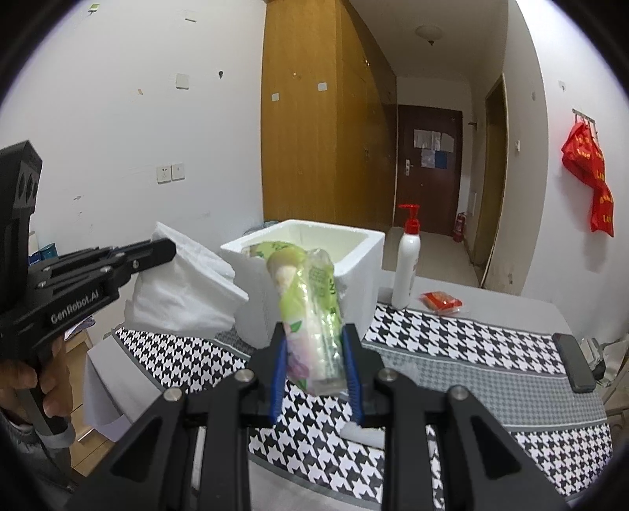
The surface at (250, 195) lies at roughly 5.2 feet from the camera.
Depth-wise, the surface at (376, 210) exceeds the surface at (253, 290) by 7.5 feet.
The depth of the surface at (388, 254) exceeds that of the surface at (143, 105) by 6.5 feet.
